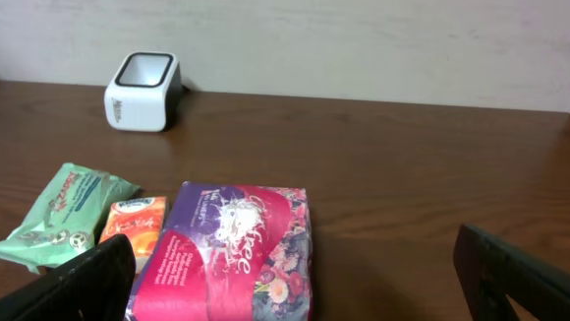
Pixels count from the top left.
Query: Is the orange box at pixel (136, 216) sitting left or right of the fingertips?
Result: Left.
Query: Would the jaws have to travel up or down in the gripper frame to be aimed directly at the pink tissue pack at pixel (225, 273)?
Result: Down.
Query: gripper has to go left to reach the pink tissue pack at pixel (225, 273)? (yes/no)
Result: Yes.
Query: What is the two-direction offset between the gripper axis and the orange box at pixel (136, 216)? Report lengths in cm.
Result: 14 centimeters left, 11 centimeters down.
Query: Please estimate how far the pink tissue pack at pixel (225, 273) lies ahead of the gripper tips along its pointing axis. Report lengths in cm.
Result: Approx. 8 centimeters.
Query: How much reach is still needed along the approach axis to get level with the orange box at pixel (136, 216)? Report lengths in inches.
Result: Approx. 6 inches.
